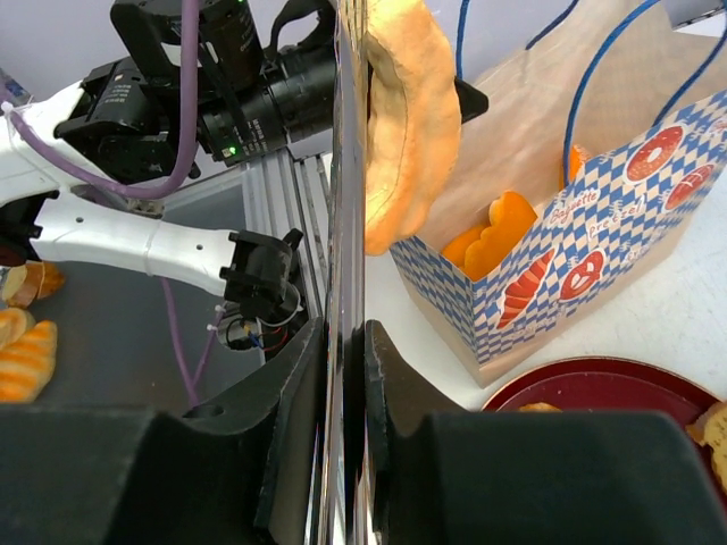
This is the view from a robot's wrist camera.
Query: Which one is less deep in the scene, the bag at (591, 261) or pixel (73, 228)?
Result: the bag at (591, 261)
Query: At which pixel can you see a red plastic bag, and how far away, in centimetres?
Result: I can't spot any red plastic bag.
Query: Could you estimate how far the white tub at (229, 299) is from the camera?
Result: I'd need a view that shows the white tub, and this one doesn't.
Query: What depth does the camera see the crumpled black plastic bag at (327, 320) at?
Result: I don't see the crumpled black plastic bag anywhere in the frame.
